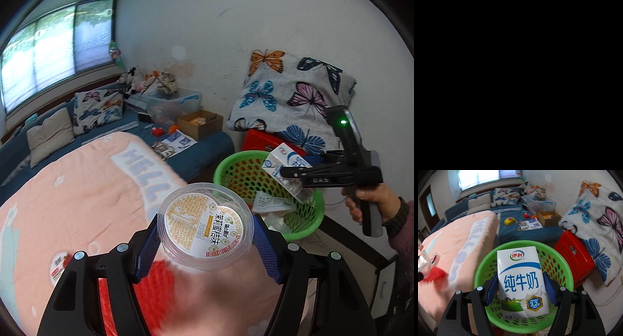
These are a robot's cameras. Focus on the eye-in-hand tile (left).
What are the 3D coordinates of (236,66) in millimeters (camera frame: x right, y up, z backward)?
(186, 679, -813)

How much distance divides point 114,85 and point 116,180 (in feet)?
5.812

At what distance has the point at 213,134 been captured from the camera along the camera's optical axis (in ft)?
3.538

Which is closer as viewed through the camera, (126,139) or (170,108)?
(126,139)

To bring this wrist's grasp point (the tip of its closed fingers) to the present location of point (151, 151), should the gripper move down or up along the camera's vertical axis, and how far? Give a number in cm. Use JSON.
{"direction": "up", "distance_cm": 10.4}

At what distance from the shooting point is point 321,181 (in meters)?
0.169

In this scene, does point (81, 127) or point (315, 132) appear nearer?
point (315, 132)

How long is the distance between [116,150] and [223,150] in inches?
29.15

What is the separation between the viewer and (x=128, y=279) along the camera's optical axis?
0.174 feet

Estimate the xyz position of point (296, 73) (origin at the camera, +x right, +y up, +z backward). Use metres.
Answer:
(0.376, 0.430, -0.485)

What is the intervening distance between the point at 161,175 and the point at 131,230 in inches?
5.67

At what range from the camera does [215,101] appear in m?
1.074

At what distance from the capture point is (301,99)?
1.683 ft

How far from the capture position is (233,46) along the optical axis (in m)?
0.734

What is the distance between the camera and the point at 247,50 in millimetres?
694

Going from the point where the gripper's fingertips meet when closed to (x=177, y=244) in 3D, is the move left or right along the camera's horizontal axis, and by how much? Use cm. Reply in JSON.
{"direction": "left", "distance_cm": 1.9}

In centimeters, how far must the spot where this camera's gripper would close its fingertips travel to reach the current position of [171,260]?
12.6

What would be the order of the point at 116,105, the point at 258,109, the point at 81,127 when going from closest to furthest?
the point at 258,109 → the point at 81,127 → the point at 116,105

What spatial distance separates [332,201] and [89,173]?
1.211 m

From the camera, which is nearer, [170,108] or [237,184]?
[237,184]

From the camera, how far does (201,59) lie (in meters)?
0.939

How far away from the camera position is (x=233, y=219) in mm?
113

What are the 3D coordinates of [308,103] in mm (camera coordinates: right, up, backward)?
(415, 296, -507)

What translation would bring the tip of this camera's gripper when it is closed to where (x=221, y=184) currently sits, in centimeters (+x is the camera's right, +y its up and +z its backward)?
(3.0, 1.7, -20.0)

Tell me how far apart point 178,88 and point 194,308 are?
4.812 feet

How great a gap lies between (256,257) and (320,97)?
2.185 ft

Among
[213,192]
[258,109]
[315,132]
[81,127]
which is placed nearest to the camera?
[213,192]
